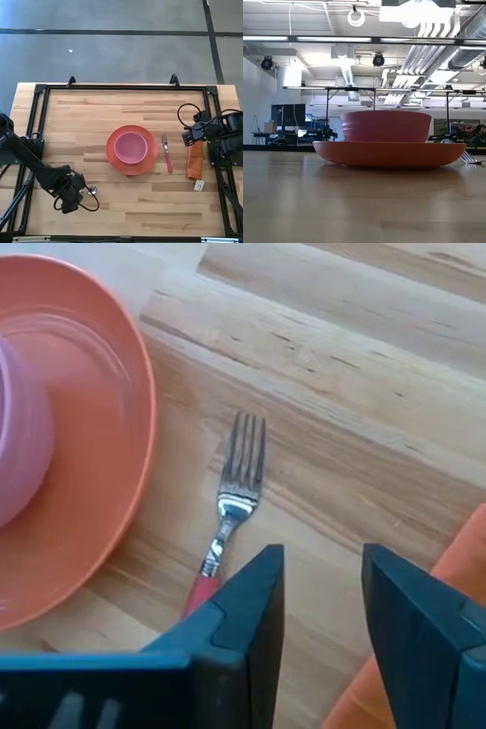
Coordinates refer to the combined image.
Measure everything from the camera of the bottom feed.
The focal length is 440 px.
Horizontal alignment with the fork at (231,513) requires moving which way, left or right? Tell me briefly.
Measured against the claw, the fork at (231,513) lies left.

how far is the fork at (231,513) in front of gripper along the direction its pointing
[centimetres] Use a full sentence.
The remaining forward travel before the fingers are even with the fork at (231,513) is 15.8 cm.

